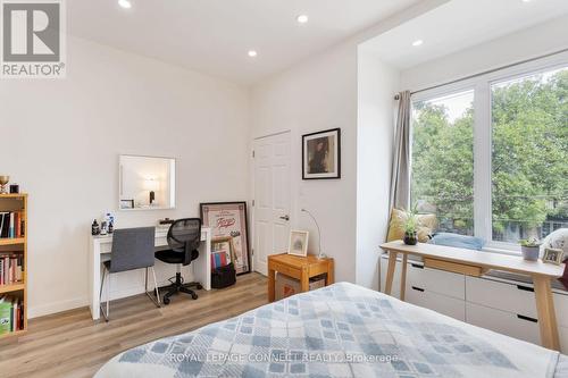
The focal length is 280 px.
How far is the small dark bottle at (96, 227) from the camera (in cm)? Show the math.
Edges: (95, 219), (95, 235)
Real size ≈ 17.4 cm
Size in pixels = 235 − 219 = 16 px
Depth = focal length × real size / size in pixels = 280 × 17.4 / 16 = 304.5 cm
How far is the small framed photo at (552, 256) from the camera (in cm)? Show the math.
Edges: (541, 258), (563, 258)
Real size ≈ 15.8 cm
Size in pixels = 563 − 541 = 22 px
Depth = focal length × real size / size in pixels = 280 × 15.8 / 22 = 201.1 cm
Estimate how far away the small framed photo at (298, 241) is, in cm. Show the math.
Edges: (298, 230), (298, 256)
Real size ≈ 30.7 cm
Size in pixels = 256 − 230 = 26 px
Depth = focal length × real size / size in pixels = 280 × 30.7 / 26 = 330.6 cm
